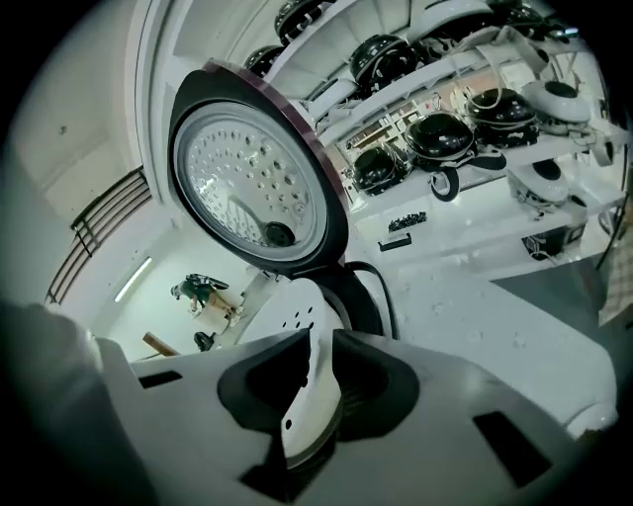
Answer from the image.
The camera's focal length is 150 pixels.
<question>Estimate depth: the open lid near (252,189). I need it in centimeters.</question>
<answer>15.8 cm, roughly.</answer>
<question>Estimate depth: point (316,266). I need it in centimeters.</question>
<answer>22.0 cm, roughly.</answer>
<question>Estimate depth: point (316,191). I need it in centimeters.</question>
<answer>13.3 cm, roughly.</answer>
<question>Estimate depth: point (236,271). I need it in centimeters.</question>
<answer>393.8 cm, roughly.</answer>
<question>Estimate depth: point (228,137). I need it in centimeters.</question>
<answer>10.7 cm, roughly.</answer>
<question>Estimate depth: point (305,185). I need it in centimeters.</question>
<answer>13.3 cm, roughly.</answer>
